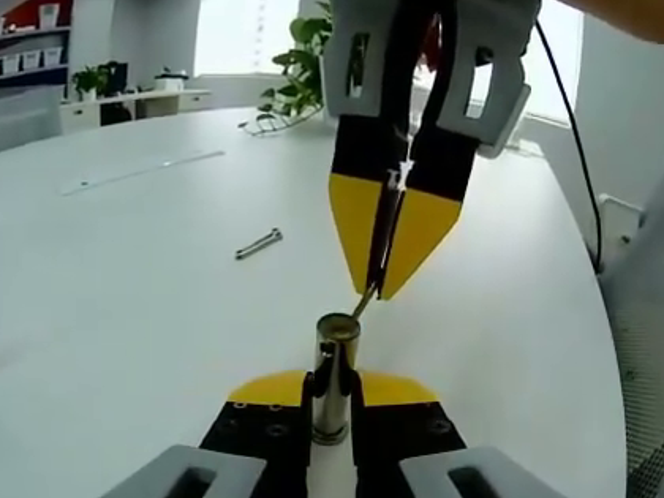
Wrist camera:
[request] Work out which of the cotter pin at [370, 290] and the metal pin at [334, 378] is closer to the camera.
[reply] The metal pin.
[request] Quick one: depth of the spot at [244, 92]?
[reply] 319.6cm.
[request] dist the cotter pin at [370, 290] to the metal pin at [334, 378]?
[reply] 3.8cm.
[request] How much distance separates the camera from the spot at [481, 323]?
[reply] 20.5cm.
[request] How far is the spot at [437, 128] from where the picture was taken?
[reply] 10.2cm.
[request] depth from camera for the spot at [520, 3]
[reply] 7.8cm.
